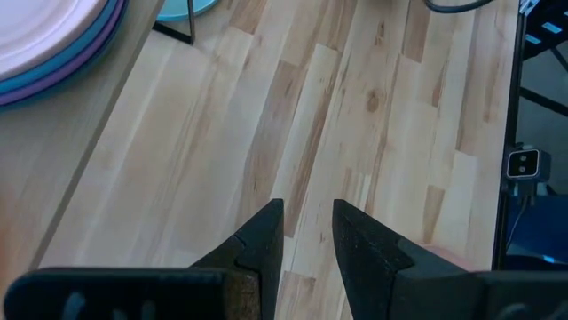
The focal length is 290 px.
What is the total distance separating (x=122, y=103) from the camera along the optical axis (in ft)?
1.127

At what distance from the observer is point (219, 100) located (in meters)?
0.374

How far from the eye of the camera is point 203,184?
1.155 feet

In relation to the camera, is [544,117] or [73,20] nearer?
[73,20]

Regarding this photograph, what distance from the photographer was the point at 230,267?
5.8 centimetres

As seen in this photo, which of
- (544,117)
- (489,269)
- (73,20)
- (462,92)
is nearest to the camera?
(73,20)

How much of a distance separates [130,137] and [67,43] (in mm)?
186

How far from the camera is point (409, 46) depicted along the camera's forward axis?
18.48 inches

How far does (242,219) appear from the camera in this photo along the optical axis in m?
0.357

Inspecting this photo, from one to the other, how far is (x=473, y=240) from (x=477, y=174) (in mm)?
104

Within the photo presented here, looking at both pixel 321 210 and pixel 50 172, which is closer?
pixel 50 172

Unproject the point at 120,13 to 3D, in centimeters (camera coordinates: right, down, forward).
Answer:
(-11.9, -10.7, 20.4)

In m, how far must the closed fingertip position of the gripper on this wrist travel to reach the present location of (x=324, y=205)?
0.283

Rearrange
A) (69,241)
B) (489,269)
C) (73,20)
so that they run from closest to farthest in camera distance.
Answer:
(73,20)
(69,241)
(489,269)

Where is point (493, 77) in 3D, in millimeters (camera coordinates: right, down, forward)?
(369, -151, 505)

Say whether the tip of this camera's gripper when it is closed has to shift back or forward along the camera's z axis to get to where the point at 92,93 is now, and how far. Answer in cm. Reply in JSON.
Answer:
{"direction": "forward", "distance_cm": 9.1}

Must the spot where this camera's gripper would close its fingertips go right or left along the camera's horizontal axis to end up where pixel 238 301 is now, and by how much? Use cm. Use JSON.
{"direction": "left", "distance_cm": 1.6}

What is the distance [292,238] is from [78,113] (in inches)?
10.38

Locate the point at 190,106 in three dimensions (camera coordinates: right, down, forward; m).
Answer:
(-0.121, -0.072, 0.364)

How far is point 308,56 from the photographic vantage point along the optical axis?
41.9cm

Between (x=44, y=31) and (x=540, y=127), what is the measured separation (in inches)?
85.50

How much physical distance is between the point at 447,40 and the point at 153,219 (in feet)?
1.767

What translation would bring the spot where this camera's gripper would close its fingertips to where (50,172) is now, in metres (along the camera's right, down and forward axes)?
(-0.165, -0.012, 0.077)

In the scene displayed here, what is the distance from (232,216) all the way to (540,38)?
851 millimetres

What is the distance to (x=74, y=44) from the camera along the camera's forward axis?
0.567 feet

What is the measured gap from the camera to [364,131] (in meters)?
0.421

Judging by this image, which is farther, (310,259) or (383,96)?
(383,96)
